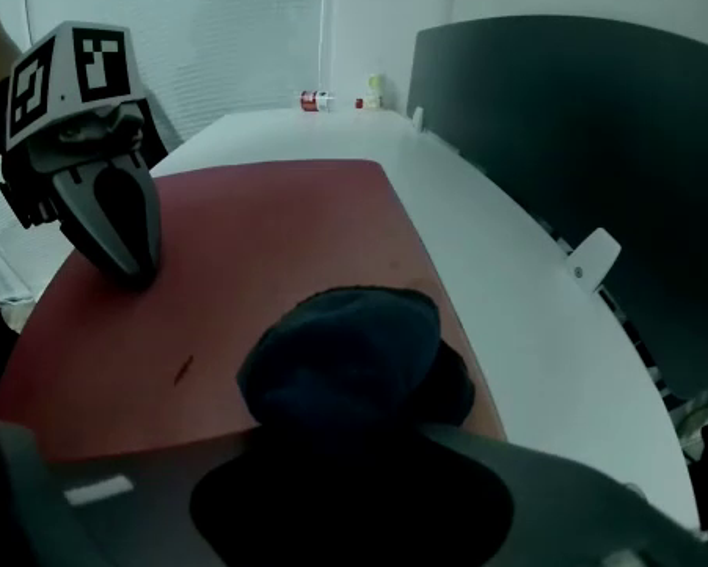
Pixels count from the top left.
**How far would I have to move to get from the white tabletop at 498,270 to the surface at 234,316 in a straight line?**
22.1 cm.

**What's the depth to the white tabletop at 498,270?**
19.7 cm.

**Depth to the surface at 578,316, please.**
16.4 cm.

